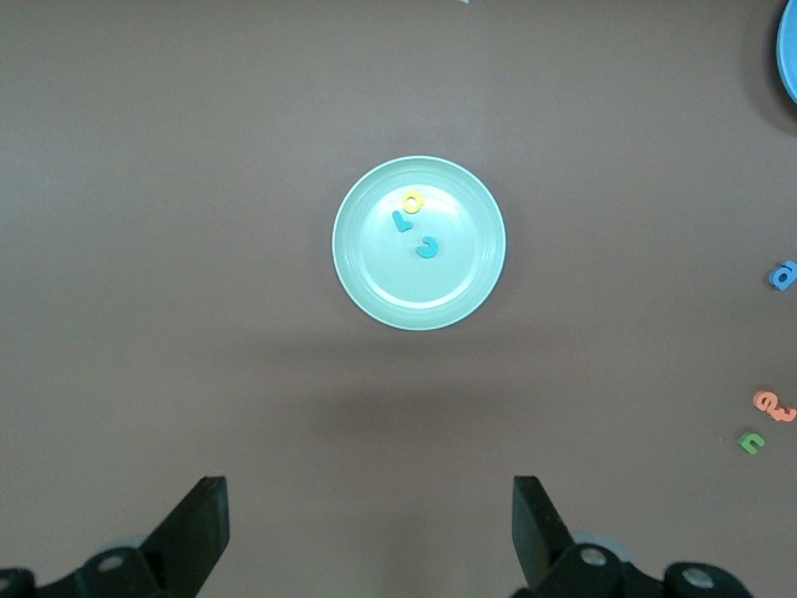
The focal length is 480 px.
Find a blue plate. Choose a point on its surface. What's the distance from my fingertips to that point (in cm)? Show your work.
Where the fingertips would meet: pixel (372, 487), depth ~ 16.4 cm
Blue plate: pixel (419, 237), depth ~ 56.5 cm
Ahead = object depth - fingertip depth = 56.5 - 16.4 = 40.1 cm
Right of the fingertips ~ 3.0 cm
Down from the fingertips ~ -14.1 cm
Straight-line distance = sqrt(ahead**2 + right**2 + down**2) = sqrt(40.1**2 + 3.0**2 + (-14.1)**2) = 42.6 cm
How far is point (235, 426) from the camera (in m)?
0.607
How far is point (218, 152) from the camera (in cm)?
55.8
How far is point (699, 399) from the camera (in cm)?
60.0
